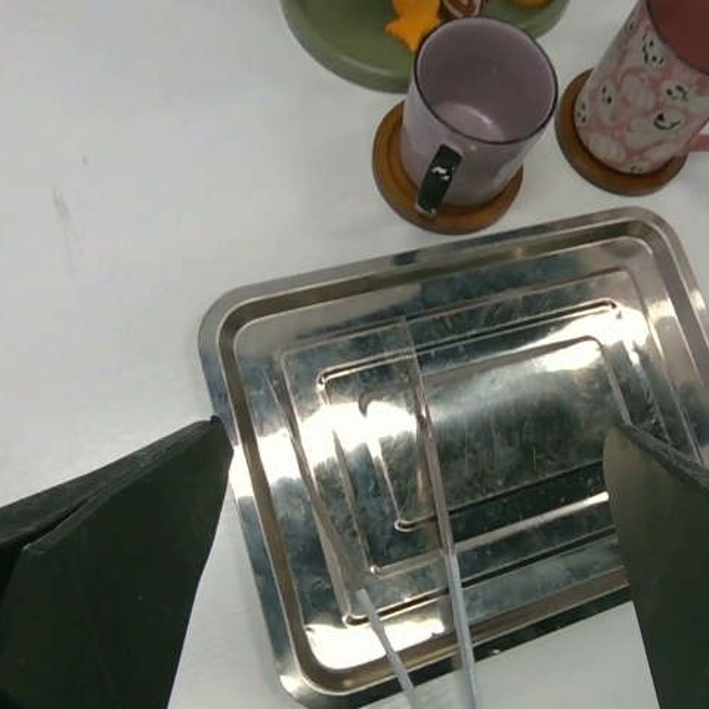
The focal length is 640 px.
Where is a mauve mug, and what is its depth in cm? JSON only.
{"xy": [479, 107], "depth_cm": 42.4}
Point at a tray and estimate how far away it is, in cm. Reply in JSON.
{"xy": [541, 324], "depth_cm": 44.7}
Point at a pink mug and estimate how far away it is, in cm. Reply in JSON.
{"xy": [689, 55], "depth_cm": 39.5}
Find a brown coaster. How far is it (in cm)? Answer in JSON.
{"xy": [458, 220], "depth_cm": 44.3}
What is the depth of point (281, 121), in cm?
44.6
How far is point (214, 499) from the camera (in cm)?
14.1
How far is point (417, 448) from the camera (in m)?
0.408
